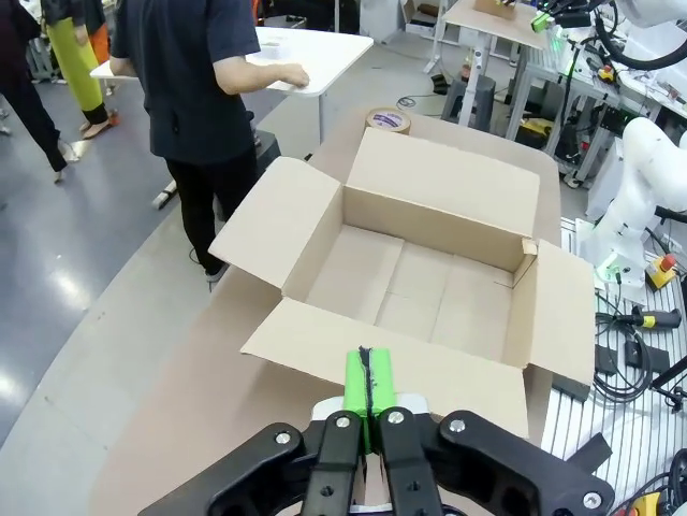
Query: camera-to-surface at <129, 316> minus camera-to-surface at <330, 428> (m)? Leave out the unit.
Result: 1.48
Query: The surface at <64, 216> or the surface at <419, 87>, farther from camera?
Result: surface at <419, 87>
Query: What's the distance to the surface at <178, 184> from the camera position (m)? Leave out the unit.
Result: 1.31
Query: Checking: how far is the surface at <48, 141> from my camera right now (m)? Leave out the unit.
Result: 1.93
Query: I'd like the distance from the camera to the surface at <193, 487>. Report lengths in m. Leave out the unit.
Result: 0.08
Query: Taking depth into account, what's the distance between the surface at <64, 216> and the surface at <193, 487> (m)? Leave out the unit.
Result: 2.57
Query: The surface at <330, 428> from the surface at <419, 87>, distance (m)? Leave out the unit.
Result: 3.32
